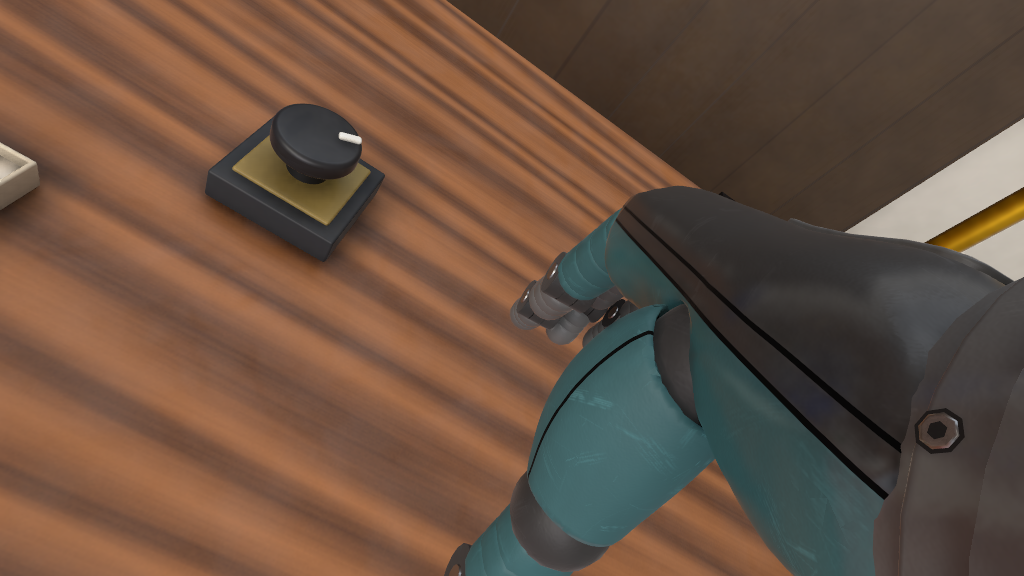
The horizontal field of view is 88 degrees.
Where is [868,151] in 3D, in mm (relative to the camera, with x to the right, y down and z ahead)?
(1090, -417, 1618)

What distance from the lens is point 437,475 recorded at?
34.5 centimetres

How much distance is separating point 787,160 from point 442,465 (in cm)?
172.0

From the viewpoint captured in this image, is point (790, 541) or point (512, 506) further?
point (512, 506)

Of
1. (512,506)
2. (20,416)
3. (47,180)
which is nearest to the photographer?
(512,506)

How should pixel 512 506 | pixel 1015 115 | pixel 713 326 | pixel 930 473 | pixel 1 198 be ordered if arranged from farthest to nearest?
pixel 1015 115 → pixel 1 198 → pixel 512 506 → pixel 713 326 → pixel 930 473

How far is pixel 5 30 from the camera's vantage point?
1.167 ft

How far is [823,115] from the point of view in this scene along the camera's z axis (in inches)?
62.16

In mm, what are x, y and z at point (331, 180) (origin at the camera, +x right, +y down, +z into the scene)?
(-134, -80, 394)

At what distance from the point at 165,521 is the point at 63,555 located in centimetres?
3.9

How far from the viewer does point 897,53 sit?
142.6 cm

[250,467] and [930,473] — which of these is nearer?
[930,473]

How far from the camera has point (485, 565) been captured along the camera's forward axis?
0.116 m

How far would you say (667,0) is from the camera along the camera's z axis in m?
1.472

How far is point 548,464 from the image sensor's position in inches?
3.92

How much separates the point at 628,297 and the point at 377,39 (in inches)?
21.73

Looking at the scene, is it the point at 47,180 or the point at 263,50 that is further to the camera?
the point at 263,50

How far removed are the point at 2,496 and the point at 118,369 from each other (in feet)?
0.233

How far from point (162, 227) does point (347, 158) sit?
0.124 m

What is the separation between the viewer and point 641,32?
1544 millimetres

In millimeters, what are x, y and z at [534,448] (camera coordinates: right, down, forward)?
(4, 32, 105)

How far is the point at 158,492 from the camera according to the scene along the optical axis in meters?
0.265

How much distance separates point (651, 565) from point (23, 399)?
1.302ft
